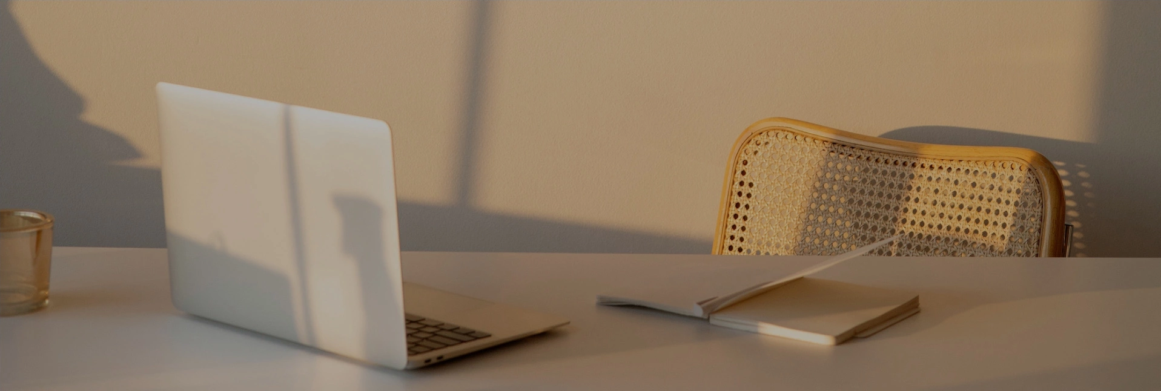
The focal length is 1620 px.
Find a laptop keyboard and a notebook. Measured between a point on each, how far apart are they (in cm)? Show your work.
Laptop keyboard: at (436, 335), depth ≈ 134.4 cm
Notebook: at (778, 301), depth ≈ 148.5 cm
Difference in the image plane ≈ 30.1 cm
Depth difference = 148.5 - 134.4 = 14.1 cm
Distance = sqrt(difference in the image plane^2 + depth difference^2) = sqrt(30.1^2 + 14.1^2) = 33.2 cm
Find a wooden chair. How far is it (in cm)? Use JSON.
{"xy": [883, 195], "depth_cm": 215.0}
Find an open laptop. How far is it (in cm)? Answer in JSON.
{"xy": [307, 232], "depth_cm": 130.0}
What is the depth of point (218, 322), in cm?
140.8
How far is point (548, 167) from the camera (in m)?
2.519
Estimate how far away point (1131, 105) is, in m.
2.399
